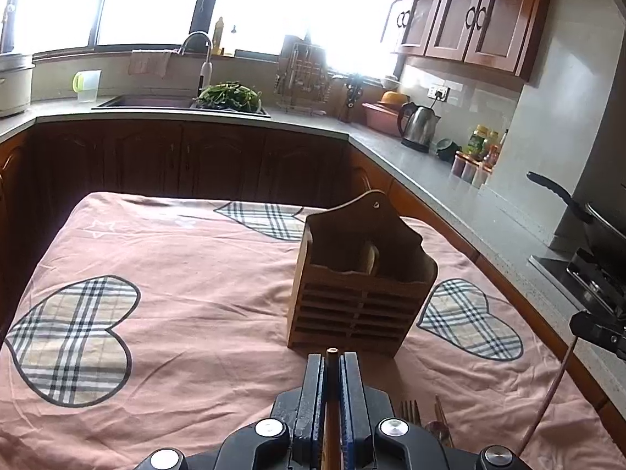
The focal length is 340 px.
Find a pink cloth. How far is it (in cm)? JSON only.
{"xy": [205, 331], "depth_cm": 37.8}
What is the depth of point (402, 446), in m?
0.070
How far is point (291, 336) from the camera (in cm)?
39.1
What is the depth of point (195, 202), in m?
0.639
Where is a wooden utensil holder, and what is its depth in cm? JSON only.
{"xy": [343, 306], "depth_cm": 37.1}
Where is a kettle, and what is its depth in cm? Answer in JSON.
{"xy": [422, 120], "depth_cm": 149.3}
